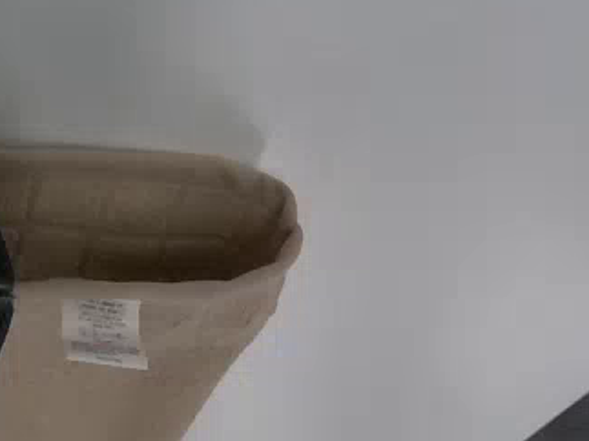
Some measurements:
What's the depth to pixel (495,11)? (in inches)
11.6 in
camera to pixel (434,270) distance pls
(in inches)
16.2 in
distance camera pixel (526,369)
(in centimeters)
55.6 cm
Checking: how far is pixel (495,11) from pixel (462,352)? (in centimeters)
26.8 cm
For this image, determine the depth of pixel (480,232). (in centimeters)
40.0 cm
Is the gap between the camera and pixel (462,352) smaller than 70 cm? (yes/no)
yes
